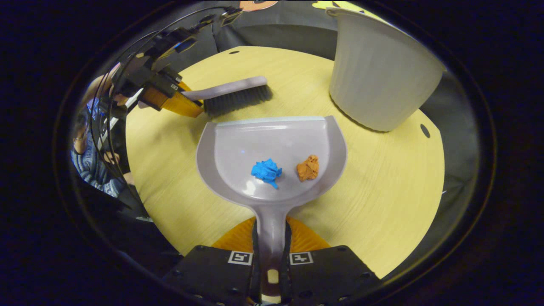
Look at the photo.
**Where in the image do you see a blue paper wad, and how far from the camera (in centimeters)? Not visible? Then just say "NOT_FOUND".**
(267, 170), 16.2 cm

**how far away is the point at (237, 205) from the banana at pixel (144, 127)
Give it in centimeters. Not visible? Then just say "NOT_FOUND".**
NOT_FOUND

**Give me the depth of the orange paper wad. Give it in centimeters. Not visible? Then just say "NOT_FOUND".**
16.5 cm

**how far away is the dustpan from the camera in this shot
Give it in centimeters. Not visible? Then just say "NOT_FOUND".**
18.7 cm

